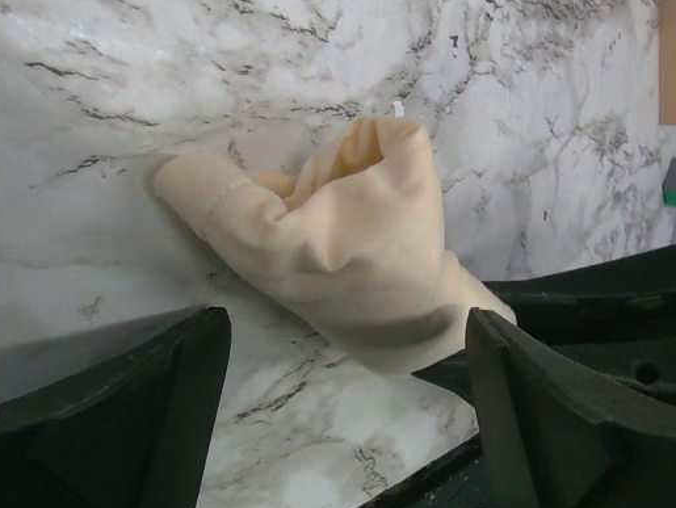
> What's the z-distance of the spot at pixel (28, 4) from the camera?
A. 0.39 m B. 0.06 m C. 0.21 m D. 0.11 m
D.
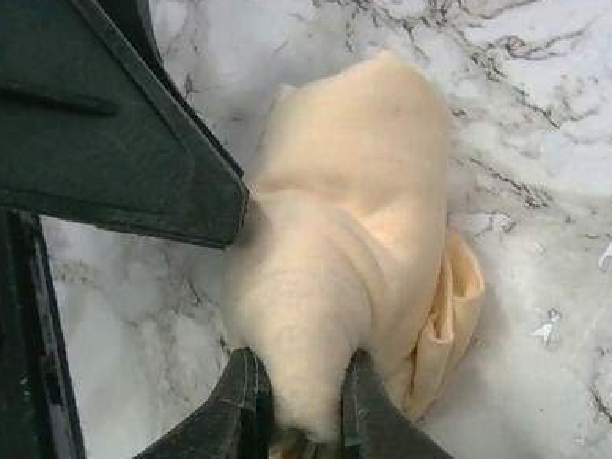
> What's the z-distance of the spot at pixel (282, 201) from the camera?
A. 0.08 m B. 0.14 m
B.
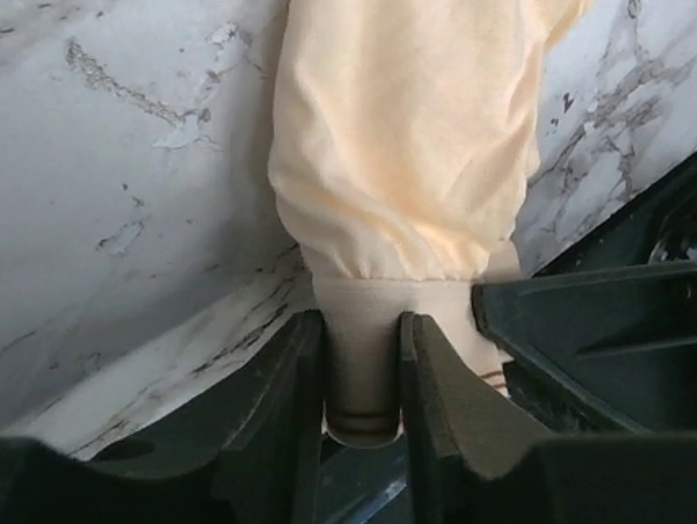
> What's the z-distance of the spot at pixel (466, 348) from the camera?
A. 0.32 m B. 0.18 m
B.
